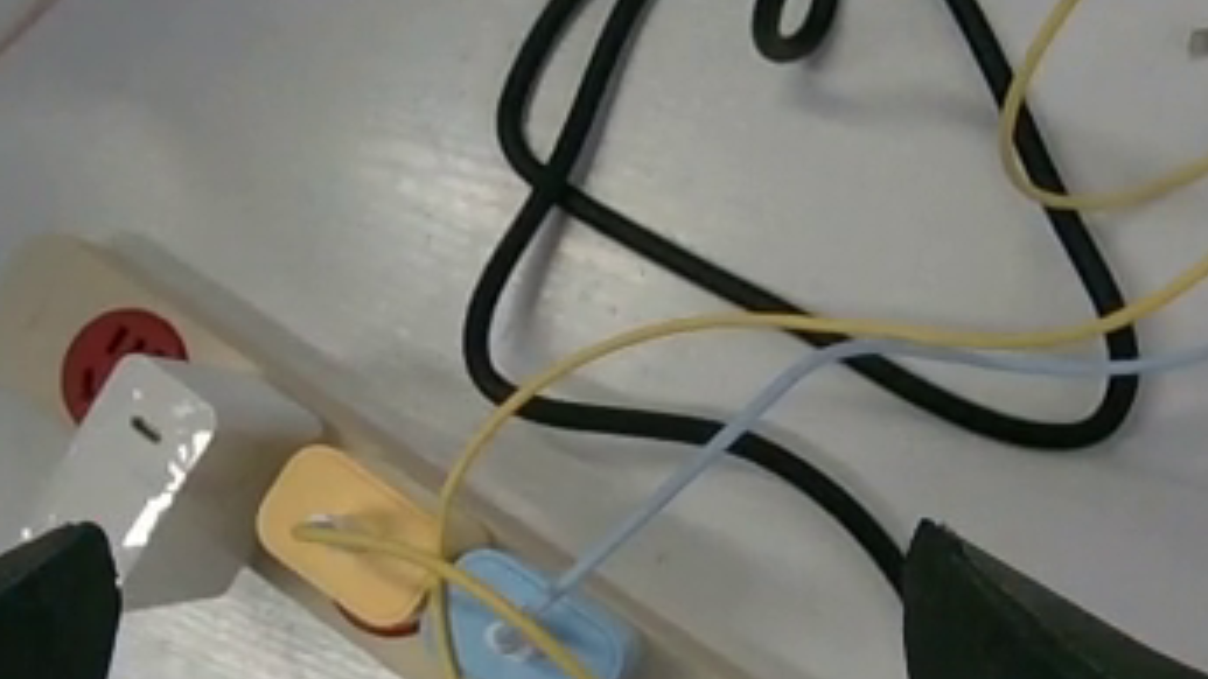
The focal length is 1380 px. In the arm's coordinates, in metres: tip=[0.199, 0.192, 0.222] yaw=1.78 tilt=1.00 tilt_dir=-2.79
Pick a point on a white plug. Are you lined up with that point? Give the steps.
White plug: at (176, 456)
Where the gripper would land if lowered straight down: (721, 556)
Gap right in the image ≈ -0.107 m
Gap up in the image ≈ 0.021 m
Image right, in the arm's axes = (cos(yaw), sin(yaw)) = (cos(1.78), sin(1.78)) = (-0.208, 0.978)
Image up, in the arm's axes = (-sin(yaw), cos(yaw)) = (-0.978, -0.208)
Move = gap right × image right + gap up × image up = -0.107 × (-0.208, 0.978) + 0.021 × (-0.978, -0.208) = (0.002, -0.109) m
Goal = tip + move = (0.199, 0.192) + (0.002, -0.109) = (0.201, 0.083) m
Distance to move = √(0.002² + (-0.109)²) = 0.109 m
Lined up (within 0.02 m)? 0.109 ≥ 0.02, so no
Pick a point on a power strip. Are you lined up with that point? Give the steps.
Power strip: at (75, 306)
Where the gripper would land if lowered straight down: (721, 556)
Gap right in the image ≈ -0.171 m
Gap up in the image ≈ 0.067 m
Image right, in the arm's axes = (cos(yaw), sin(yaw)) = (cos(1.78), sin(1.78)) = (-0.208, 0.978)
Image up, in the arm's axes = (-sin(yaw), cos(yaw)) = (-0.978, -0.208)
Move = gap right × image right + gap up × image up = -0.171 × (-0.208, 0.978) + 0.067 × (-0.978, -0.208) = (-0.030, -0.181) m
Goal = tip + move = (0.199, 0.192) + (-0.030, -0.181) = (0.169, 0.011) m
Distance to move = √((-0.030)² + (-0.181)²) = 0.183 m
Lined up (within 0.02 m)? 0.183 ≥ 0.02, so no
